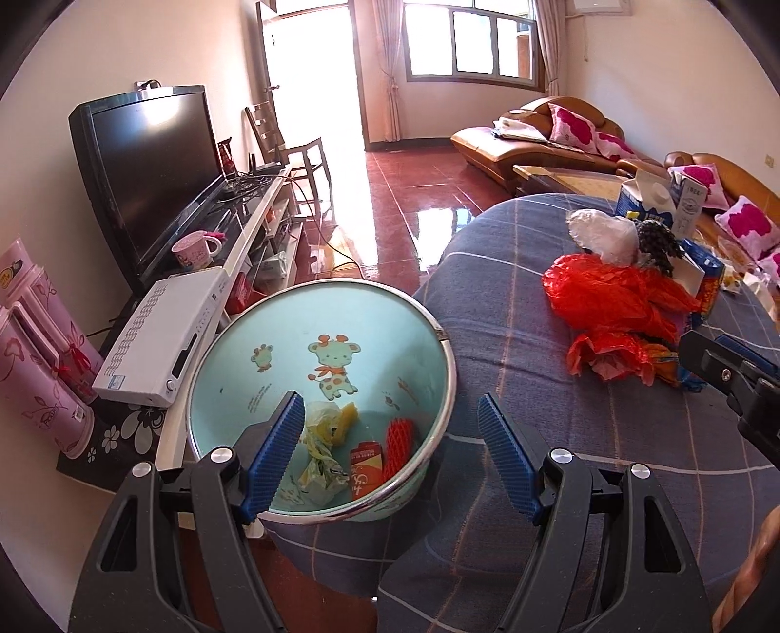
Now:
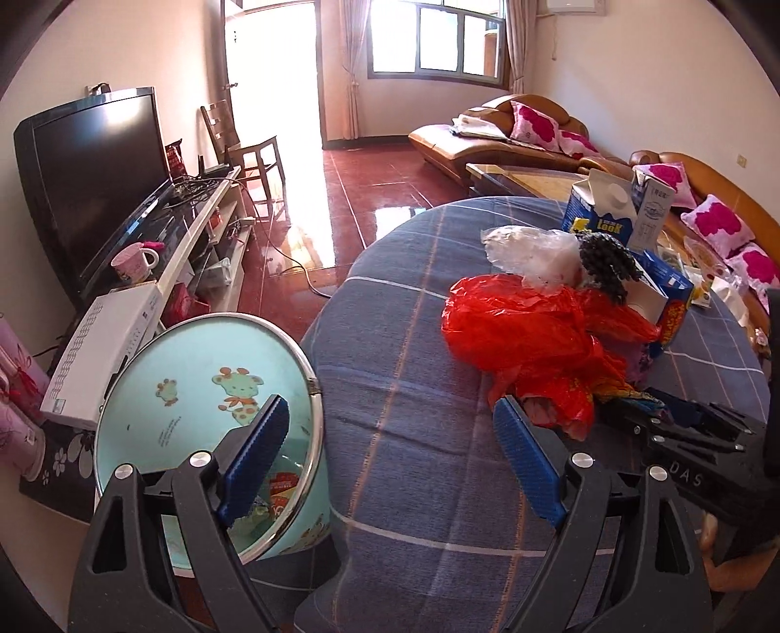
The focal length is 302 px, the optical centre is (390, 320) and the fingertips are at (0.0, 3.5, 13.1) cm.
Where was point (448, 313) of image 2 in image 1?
[550, 282]
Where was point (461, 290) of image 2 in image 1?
[564, 265]
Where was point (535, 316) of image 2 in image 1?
[614, 287]
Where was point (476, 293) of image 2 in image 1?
[572, 267]
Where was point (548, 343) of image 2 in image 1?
[625, 308]
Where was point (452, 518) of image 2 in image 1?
[569, 432]
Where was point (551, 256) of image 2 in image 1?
[617, 236]
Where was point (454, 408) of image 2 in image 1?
[556, 351]
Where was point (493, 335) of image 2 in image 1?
[590, 300]
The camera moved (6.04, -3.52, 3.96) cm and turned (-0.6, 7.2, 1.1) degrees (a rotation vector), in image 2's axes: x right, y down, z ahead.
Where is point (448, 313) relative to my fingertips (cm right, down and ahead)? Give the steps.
Match in image 1: (550, 282)
Lens distortion: too large to triangulate
Estimated depth ≈ 17.3 cm
Right of the camera = (x - centre x) · depth / focal length = (448 - 390) · 17.3 / 302 = 3.3 cm
Down from the camera = (y - centre y) · depth / focal length = (313 - 320) · 17.3 / 302 = -0.4 cm
Offset = (right, down, depth) - fingertips = (3.3, -0.4, 17.3) - (0.0, 3.5, 13.1) = (3.3, -3.9, 4.2) cm
Would closing now pinch that exact spot? no
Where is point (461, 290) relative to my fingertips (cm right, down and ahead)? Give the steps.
Match in image 1: (564, 265)
Lens distortion: too large to triangulate
Estimated depth ≈ 18.0 cm
Right of the camera = (x - centre x) · depth / focal length = (461 - 390) · 18.0 / 302 = 4.2 cm
Down from the camera = (y - centre y) · depth / focal length = (290 - 320) · 18.0 / 302 = -1.8 cm
Offset = (right, down, depth) - fingertips = (4.2, -1.8, 18.0) - (0.0, 3.5, 13.1) = (4.2, -5.3, 4.9) cm
Would closing now pinch that exact spot? no
